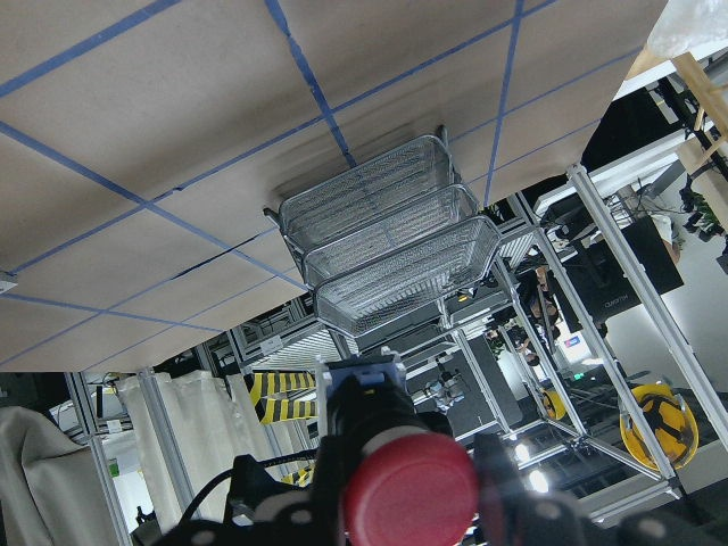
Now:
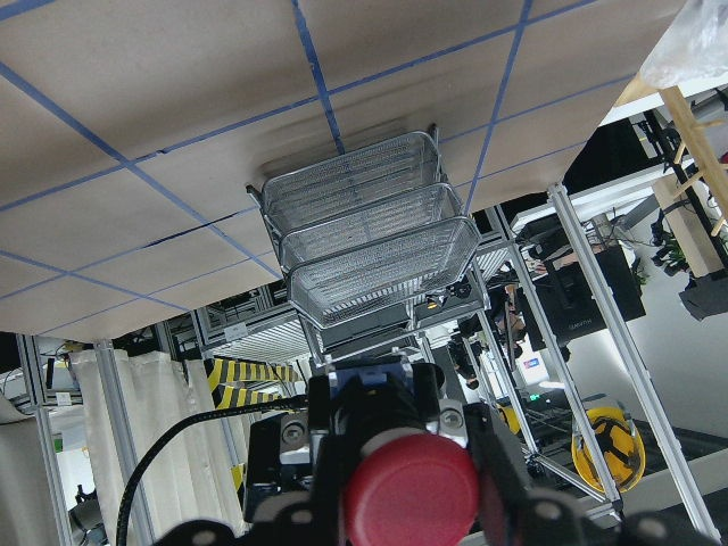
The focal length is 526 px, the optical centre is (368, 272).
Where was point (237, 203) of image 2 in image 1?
[256, 226]
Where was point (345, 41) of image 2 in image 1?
[342, 61]
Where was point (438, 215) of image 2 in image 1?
[456, 215]
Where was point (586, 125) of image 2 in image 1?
[597, 104]
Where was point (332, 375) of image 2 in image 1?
moved
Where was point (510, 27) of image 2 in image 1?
[506, 22]
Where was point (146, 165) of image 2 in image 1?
[164, 203]
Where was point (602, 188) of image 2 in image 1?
[623, 160]
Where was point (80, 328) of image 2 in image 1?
[122, 359]
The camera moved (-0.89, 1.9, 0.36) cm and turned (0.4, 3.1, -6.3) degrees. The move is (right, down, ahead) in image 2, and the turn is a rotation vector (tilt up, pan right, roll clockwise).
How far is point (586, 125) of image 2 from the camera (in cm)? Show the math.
In image 1: (597, 104)
Lens distortion: small
Without the rotation = (597, 104) rotated by (-0.4, -3.1, 6.3) degrees = (580, 136)
Disparity in y = 136 - 125 = 11 px
Pixels from centre = 136 - 272 = -136 px
Depth = (focal length * move down - pixels from centre * move ahead) / disparity = (526 * 1.9 - (-136) * 0.36) / 11 = (999.4 - (-48.96)) / 11 = 1048.36 / 11 = 95.3 cm
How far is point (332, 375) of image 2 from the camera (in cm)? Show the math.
In image 1: it moved, so can't triangulate
Estimated depth ~ 19.0 cm
